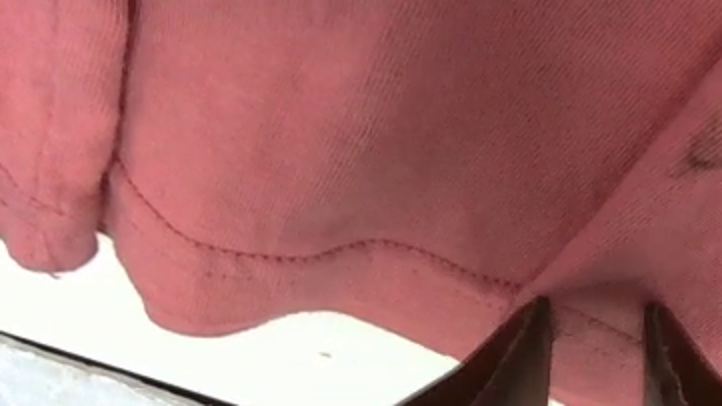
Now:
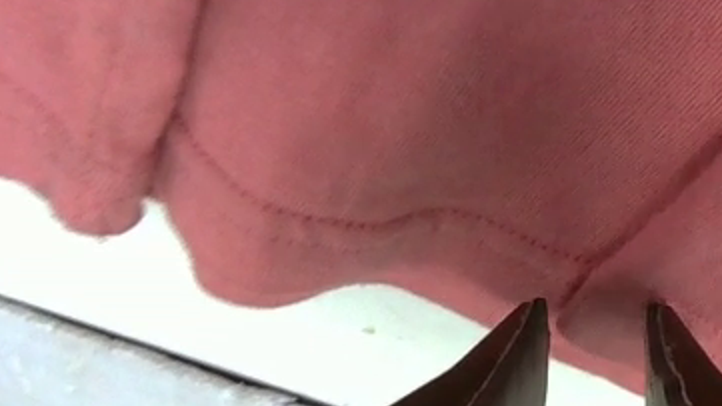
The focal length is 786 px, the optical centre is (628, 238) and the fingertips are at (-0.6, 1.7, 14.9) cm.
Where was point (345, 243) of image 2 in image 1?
[277, 275]
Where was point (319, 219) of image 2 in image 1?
[248, 254]
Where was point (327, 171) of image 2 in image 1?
[249, 210]
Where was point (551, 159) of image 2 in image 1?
[465, 191]
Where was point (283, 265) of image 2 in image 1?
[219, 297]
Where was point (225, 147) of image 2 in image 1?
[157, 188]
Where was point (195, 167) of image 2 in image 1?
[134, 207]
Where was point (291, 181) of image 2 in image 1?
[217, 220]
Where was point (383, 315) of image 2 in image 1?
[335, 340]
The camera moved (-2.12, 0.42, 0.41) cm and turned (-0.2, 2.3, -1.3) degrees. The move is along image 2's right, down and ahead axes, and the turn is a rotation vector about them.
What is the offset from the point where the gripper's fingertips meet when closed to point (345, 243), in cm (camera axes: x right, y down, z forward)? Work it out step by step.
Match in image 1: (277, 275)
Lens distortion: small
Without the rotation = (277, 275) rotated by (0.2, -2.3, 1.3) degrees = (238, 264)
Parallax in x = 238 - 345 = -107 px
Pixels from centre = 238 - 628 = -390 px
Depth = (focal length × move right - pixels from centre × move ahead) / parallax = (786 × (-2.12) - (-390) × 0.41) / (-107) = (-1666.32 - (-159.9)) / (-107) = -1506.42 / (-107) = 14.1 cm
Right of the camera = (x - centre x) × depth / focal length = (345 - 628) × 14.1 / 786 = -5.1 cm
Down from the camera = (y - centre y) × depth / focal length = (243 - 238) × 14.1 / 786 = 0.1 cm
Offset = (right, down, depth) - fingertips = (-5.1, 0.1, 14.1) - (-0.6, 1.7, 14.9) = (-4.5, -1.6, -0.8) cm
Would closing now pinch that exact spot? maybe
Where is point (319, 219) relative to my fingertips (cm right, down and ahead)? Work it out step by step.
Match in image 1: (248, 254)
Lens distortion: small
Without the rotation = (248, 254) rotated by (0.2, -2.3, 1.3) degrees = (208, 242)
Parallax in x = 208 - 319 = -111 px
Pixels from centre = 208 - 628 = -420 px
Depth = (focal length × move right - pixels from centre × move ahead) / parallax = (786 × (-2.12) - (-420) × 0.41) / (-111) = (-1666.32 - (-172.2)) / (-111) = -1494.12 / (-111) = 13.5 cm
Right of the camera = (x - centre x) × depth / focal length = (319 - 628) × 13.5 / 786 = -5.3 cm
Down from the camera = (y - centre y) × depth / focal length = (219 - 238) × 13.5 / 786 = -0.3 cm
Offset = (right, down, depth) - fingertips = (-5.3, -0.3, 13.5) - (-0.6, 1.7, 14.9) = (-4.7, -2.0, -1.4) cm
Would closing now pinch that exact spot? no
